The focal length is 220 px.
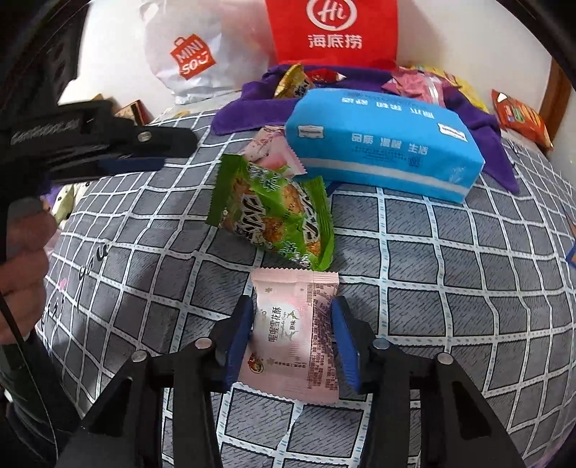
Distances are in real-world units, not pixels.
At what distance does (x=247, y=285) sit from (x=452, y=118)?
21.7cm

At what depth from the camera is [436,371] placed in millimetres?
56

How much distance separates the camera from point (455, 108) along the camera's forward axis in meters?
0.233

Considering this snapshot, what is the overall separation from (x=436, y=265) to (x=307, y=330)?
0.329 feet

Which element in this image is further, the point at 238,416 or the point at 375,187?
the point at 375,187

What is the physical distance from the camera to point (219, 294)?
136mm

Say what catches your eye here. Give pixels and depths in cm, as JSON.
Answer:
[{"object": "green snack bag", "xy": [277, 212], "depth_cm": 12.1}, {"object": "pink pastry packet", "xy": [295, 338], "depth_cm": 10.1}]

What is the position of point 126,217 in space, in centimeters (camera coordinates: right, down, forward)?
(-18.5, -3.0, 19.7)

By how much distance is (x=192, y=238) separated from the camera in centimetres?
16.6

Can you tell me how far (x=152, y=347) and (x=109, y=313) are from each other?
2.66 inches

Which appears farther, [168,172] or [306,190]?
[168,172]

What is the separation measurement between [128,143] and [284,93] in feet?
0.677

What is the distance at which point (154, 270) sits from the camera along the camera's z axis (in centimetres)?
15.2

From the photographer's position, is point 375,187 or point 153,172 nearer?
point 375,187

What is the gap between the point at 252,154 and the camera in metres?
0.156

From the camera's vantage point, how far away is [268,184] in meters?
0.116

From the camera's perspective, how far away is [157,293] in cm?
14.2

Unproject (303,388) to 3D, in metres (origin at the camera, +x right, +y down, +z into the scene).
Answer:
(0.006, 0.070, 0.092)
